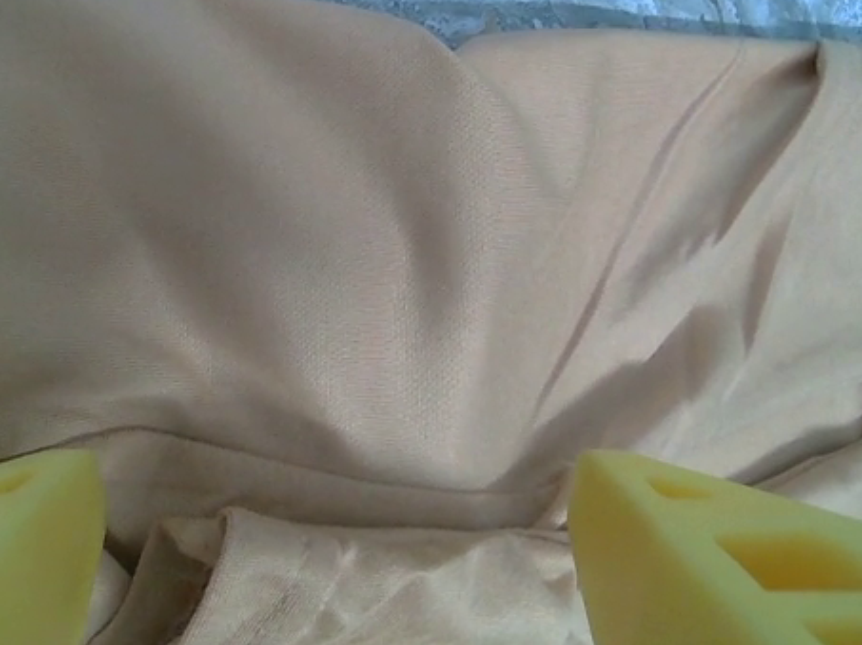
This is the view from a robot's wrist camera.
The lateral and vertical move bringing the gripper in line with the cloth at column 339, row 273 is 1 millimetre to the right and 4 millimetres up.
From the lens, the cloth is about 135 millimetres away.
